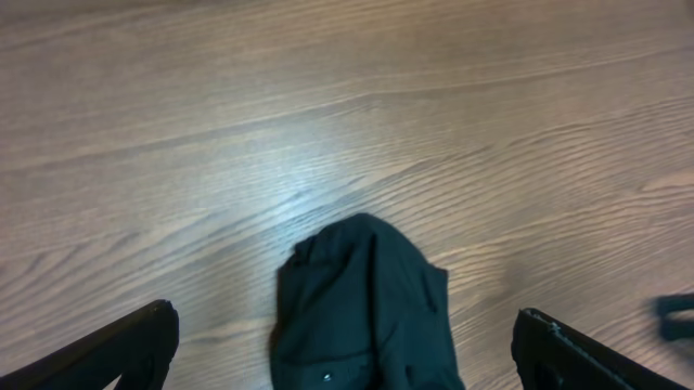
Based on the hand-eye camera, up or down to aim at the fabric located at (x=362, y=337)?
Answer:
down
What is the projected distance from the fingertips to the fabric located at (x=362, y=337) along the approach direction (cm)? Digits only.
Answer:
16.8
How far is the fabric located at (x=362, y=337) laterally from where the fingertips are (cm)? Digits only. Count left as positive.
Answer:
-1.4
